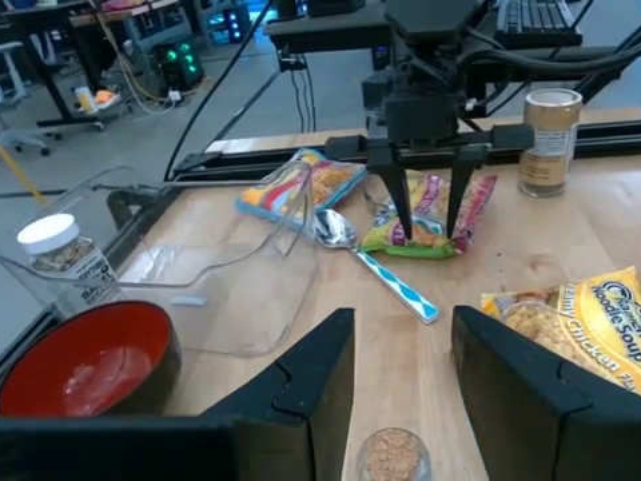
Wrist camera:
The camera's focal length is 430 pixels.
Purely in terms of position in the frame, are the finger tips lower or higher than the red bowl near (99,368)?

The finger tips are higher in the frame.

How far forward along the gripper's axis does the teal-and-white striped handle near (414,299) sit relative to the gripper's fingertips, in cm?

About 25 centimetres.

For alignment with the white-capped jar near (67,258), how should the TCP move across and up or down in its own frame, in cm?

You'd move 26 centimetres to the left and 8 centimetres down.

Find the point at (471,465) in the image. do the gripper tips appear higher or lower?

In the image, the gripper tips appear higher than the point at (471,465).

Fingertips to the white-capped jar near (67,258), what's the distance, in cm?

My estimate: 36 centimetres.

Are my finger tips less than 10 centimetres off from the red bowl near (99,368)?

nope

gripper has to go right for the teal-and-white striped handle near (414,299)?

yep

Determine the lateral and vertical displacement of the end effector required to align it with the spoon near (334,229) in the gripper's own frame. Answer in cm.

To center the spoon near (334,229) on the tool axis, the gripper moves 4 centimetres to the left and 9 centimetres down.

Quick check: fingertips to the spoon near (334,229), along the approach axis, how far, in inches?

The spoon near (334,229) is 14 inches ahead.

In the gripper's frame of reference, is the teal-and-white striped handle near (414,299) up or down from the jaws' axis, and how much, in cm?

It's 12 centimetres down.

